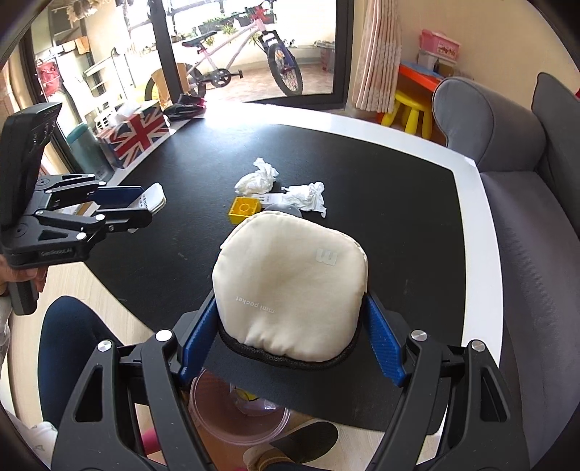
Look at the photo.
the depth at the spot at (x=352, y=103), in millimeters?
1288

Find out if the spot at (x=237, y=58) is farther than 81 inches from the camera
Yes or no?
No.

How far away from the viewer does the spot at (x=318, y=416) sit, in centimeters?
15.8

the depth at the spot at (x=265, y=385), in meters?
0.178

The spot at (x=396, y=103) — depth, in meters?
1.075

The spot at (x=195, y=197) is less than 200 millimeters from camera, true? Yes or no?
No.

